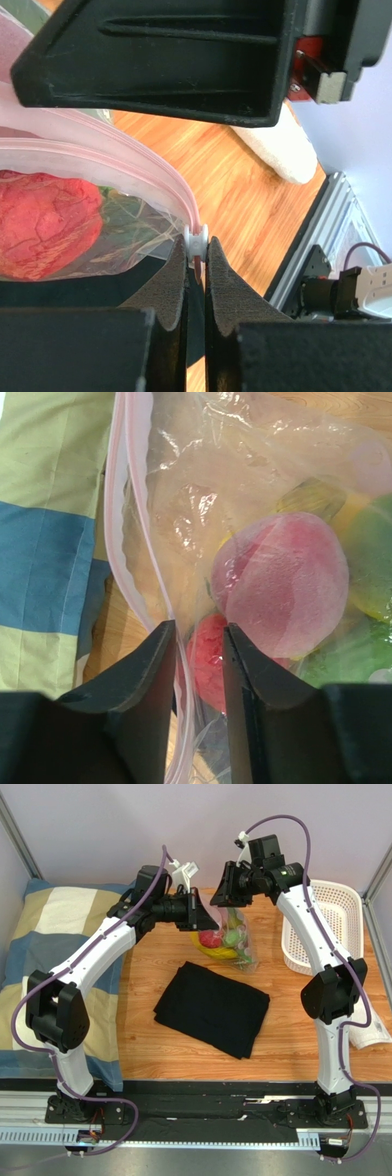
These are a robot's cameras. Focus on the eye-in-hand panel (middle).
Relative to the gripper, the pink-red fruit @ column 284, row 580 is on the right.
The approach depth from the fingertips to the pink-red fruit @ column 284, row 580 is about 0.02m.
